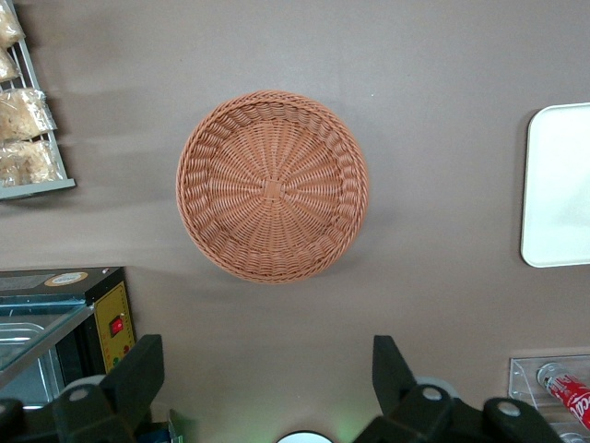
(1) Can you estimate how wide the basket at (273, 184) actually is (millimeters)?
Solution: 290 mm
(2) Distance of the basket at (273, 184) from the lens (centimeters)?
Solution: 58.1 cm
